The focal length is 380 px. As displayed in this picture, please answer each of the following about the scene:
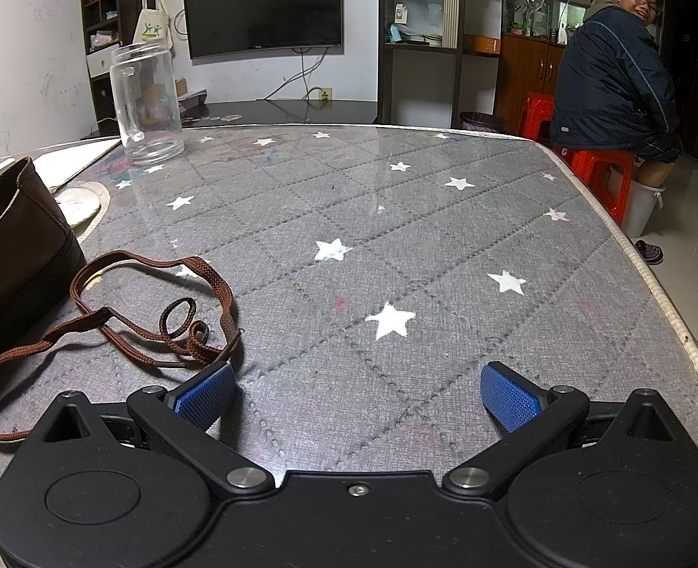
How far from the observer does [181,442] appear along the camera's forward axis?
6.4 cm

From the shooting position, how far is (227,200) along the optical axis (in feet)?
0.908

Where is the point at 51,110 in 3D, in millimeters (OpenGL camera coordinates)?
(-1915, 1082, -1676)

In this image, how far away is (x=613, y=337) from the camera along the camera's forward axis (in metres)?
0.160

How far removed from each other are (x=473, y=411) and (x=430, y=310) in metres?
0.060

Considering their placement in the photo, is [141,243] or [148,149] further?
[148,149]

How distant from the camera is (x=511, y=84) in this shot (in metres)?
1.790

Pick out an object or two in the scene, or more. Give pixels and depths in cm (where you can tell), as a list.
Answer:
- bare desk (408, 240): 23.0 cm
- red stool (598, 165): 132.2 cm
- shoe (9, 240)

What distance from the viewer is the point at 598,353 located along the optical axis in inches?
6.02

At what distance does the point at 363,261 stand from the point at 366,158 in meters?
0.164

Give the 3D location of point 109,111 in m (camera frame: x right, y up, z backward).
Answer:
(-1.756, 1.241, -2.165)

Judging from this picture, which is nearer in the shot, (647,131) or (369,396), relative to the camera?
(369,396)

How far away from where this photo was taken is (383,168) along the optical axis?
1.058ft

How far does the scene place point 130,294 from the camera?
0.626 ft

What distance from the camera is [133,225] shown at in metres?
0.253

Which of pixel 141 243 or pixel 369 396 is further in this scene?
pixel 141 243

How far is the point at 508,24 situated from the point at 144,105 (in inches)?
84.46

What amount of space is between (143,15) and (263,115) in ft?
4.004
